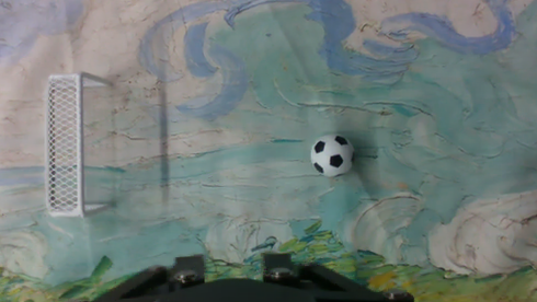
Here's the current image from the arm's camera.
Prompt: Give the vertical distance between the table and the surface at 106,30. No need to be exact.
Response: approx. 0 centimetres

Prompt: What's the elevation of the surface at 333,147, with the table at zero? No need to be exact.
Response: approx. 3 centimetres

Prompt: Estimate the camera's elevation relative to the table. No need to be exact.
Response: approx. 43 centimetres

